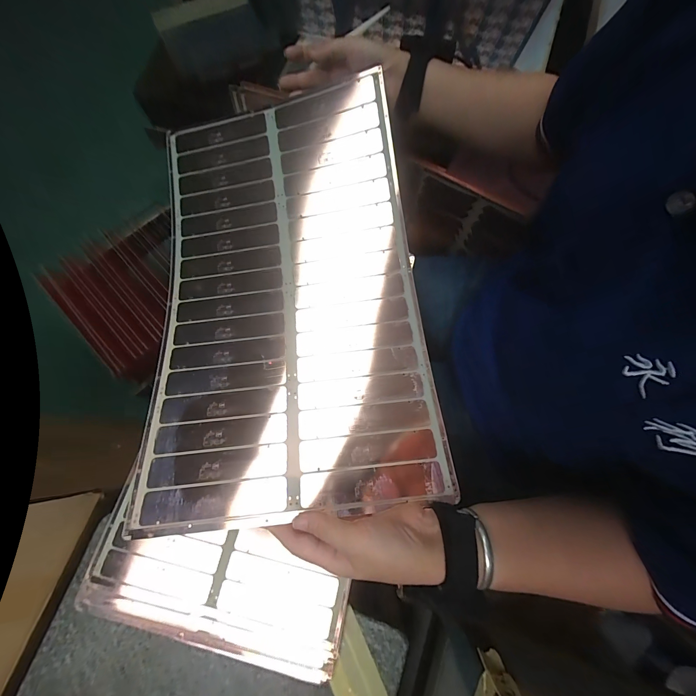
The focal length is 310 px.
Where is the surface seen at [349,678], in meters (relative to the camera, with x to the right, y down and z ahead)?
(0.002, 0.382, 0.359)

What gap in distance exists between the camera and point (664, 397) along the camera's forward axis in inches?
6.77

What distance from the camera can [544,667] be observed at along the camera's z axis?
0.28m

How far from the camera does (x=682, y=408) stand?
0.544 ft

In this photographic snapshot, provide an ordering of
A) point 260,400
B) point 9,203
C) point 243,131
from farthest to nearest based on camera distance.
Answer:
point 9,203
point 243,131
point 260,400

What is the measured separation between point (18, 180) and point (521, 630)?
164.5 centimetres

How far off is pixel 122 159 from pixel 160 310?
685mm

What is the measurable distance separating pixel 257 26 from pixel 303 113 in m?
0.48

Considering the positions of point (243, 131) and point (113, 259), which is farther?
point (113, 259)

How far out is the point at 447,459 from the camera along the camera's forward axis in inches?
12.14

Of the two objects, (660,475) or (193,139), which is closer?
(660,475)

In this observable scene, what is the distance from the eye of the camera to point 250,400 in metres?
0.34

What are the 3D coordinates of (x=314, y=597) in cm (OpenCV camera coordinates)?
(-4.0, 30.1, 37.4)

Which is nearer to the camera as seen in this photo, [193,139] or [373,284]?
[373,284]

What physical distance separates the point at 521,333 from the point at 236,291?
0.33 meters

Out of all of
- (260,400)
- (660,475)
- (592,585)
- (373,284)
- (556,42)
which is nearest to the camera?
(660,475)

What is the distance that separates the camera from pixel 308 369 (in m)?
0.36

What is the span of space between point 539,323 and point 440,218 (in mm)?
487

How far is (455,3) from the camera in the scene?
45.4 cm

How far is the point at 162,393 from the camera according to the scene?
346 millimetres

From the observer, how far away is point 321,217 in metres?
0.41

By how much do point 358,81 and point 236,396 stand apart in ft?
1.37

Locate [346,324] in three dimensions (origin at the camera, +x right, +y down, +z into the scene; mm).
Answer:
(-1, -29, 376)
